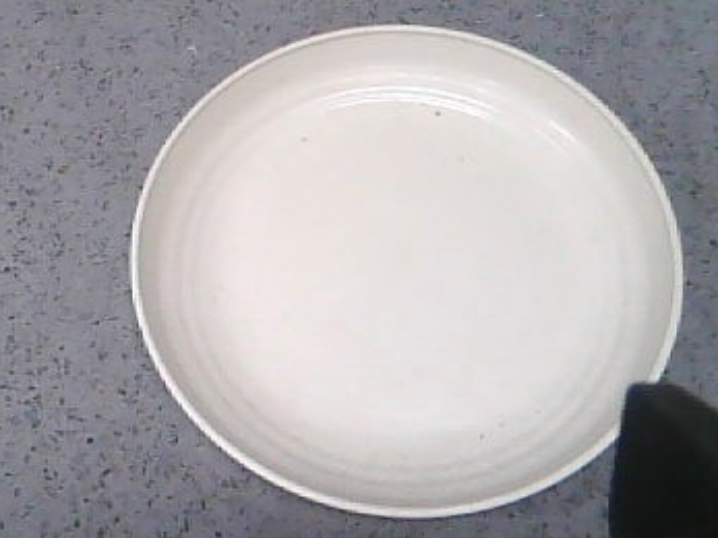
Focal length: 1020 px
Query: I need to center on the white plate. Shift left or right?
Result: right
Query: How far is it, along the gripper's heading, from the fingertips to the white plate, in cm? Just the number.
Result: 25.7
